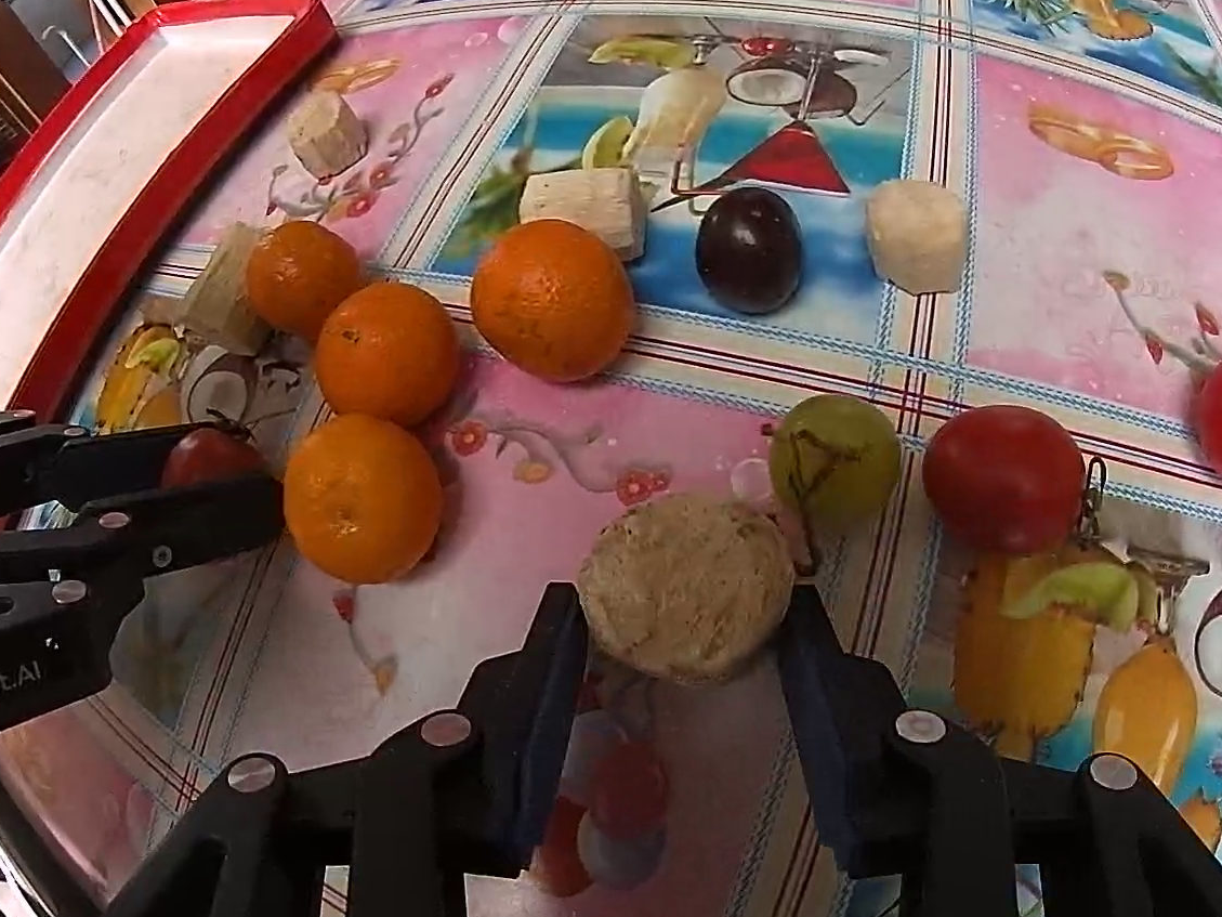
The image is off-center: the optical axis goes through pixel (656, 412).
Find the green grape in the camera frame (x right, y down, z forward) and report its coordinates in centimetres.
[2.9, 0.3, 11.9]

